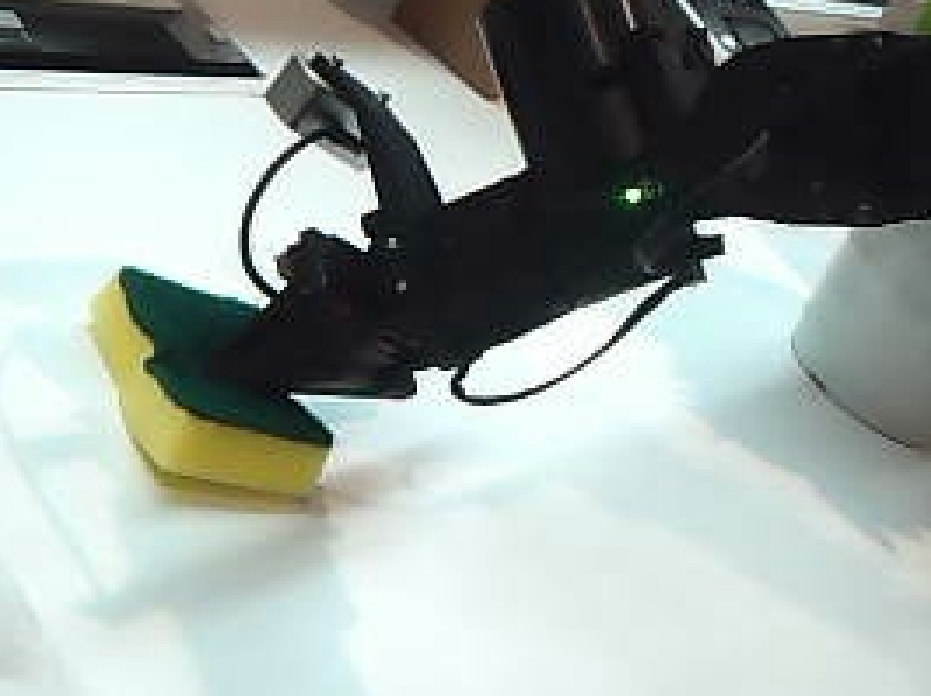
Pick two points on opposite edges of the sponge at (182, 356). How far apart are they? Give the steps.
Physical span ≈ 10.6 cm
Edge pixels: (129, 269), (264, 490)
Span in the image = sqrt((264 - 129)^2 + (490 - 269)^2) = 259 px
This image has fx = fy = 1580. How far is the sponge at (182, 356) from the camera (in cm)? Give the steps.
Distance = focal length * physical span / span in the image = 1580 * 10.6 / 259 = 64.7 cm
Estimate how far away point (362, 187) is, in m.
0.881
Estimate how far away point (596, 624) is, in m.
0.684
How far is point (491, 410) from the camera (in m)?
0.773
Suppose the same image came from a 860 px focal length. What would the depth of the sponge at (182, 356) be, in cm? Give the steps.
Distance = focal length * physical span / span in the image = 860 * 10.6 / 259 = 35.2 cm
